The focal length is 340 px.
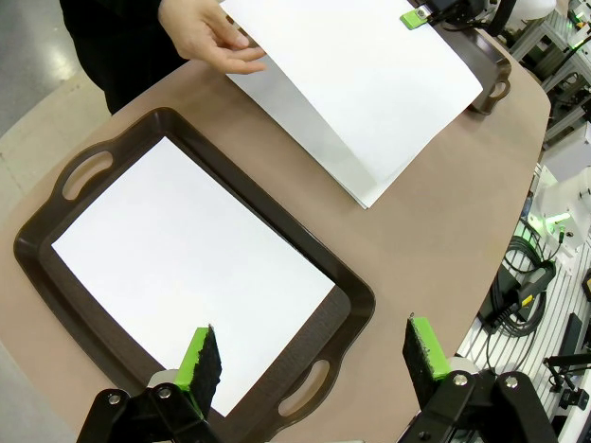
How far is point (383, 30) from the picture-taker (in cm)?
37.8

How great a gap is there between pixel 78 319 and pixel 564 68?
254.2cm

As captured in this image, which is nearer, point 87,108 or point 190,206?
point 190,206

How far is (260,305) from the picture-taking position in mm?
395

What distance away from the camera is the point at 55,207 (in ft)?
1.16

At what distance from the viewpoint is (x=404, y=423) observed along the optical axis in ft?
1.28

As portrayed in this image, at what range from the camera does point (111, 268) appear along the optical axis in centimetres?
36.4

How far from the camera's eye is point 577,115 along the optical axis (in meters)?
1.56

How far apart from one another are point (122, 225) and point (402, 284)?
376mm

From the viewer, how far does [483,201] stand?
0.54m

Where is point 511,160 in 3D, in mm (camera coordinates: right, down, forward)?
(445, -126, 600)

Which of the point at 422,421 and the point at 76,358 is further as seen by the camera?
the point at 76,358

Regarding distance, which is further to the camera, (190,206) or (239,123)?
(239,123)

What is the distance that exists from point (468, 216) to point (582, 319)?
713mm

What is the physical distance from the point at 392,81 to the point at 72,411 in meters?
0.56

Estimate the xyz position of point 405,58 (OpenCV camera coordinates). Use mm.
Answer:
(139, -206, 383)

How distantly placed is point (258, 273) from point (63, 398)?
0.970 ft

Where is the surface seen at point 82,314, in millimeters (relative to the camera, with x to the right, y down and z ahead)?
(-251, 110, 340)

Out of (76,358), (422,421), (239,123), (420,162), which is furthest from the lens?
(420,162)

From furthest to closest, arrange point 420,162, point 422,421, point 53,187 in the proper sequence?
point 420,162 → point 53,187 → point 422,421

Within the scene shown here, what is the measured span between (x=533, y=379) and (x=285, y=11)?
936 millimetres

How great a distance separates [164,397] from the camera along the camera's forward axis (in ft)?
0.28

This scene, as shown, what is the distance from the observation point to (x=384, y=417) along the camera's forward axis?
0.39 meters
